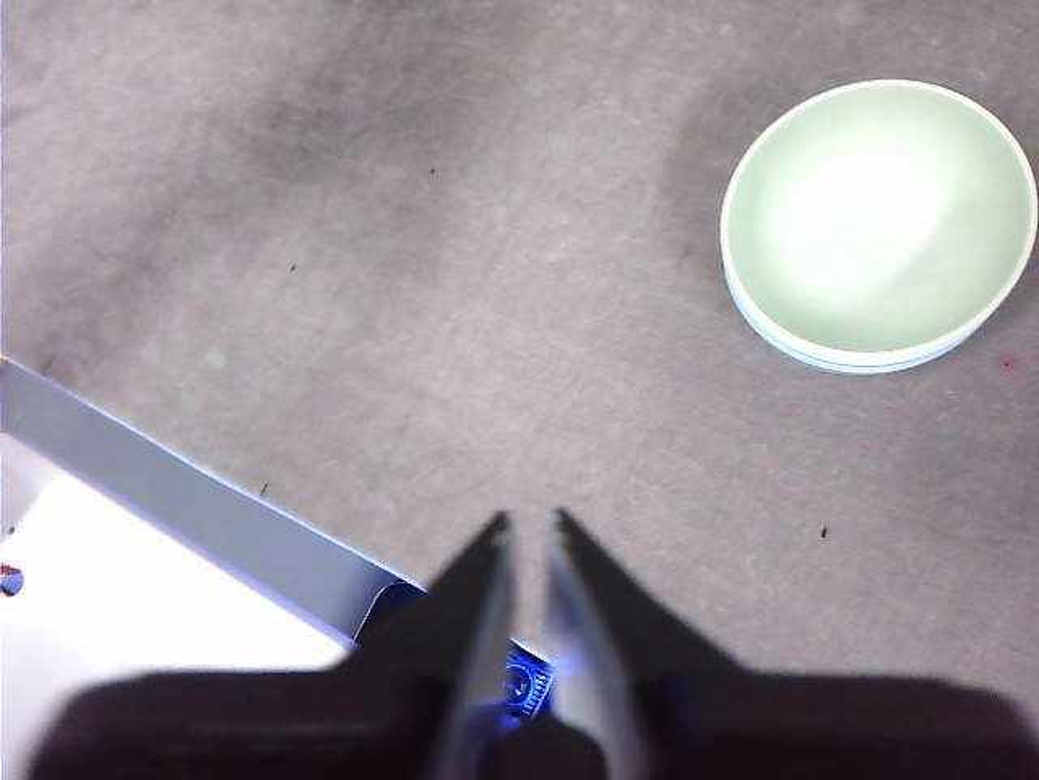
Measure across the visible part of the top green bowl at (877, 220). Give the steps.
True span ~ 14.0 cm
Edges: (879, 80), (879, 372)
Span in pixels = 372 - 80 = 292 px
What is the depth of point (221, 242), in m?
0.543
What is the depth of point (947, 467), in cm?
38.7
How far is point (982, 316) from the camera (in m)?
0.323
